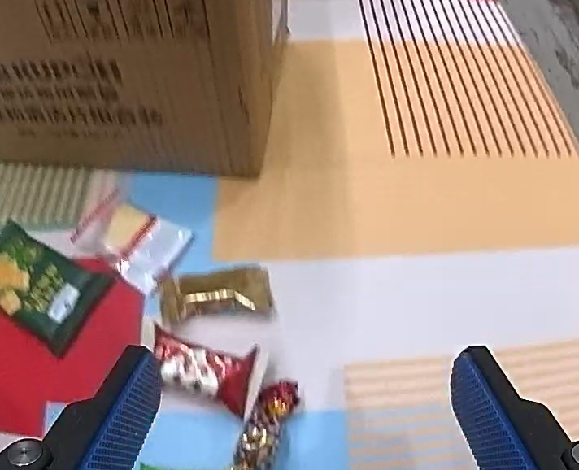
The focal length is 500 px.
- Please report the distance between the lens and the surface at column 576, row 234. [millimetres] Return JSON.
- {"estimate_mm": 270}
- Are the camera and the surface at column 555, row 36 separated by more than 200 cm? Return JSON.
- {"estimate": false}
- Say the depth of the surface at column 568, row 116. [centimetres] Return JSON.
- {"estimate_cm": 85.3}
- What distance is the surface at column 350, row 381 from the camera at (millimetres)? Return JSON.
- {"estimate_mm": 232}
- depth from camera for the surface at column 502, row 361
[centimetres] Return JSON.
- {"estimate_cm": 23.3}
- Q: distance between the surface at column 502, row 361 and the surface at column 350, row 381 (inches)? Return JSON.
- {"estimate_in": 3.1}
